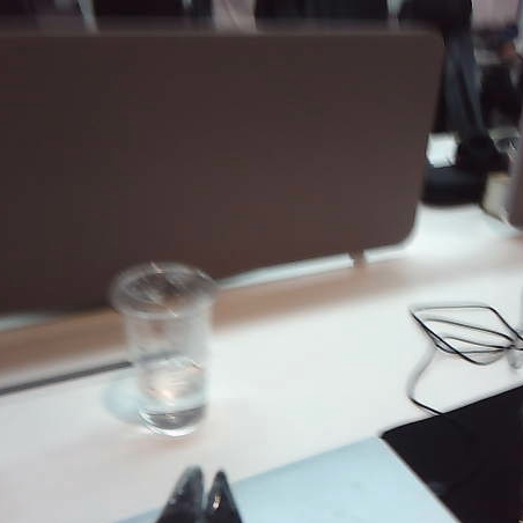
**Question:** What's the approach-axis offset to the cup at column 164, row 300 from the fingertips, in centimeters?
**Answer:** 33.0 cm

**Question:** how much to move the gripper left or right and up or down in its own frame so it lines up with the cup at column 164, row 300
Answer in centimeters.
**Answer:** 7.7 cm left, 16.1 cm down

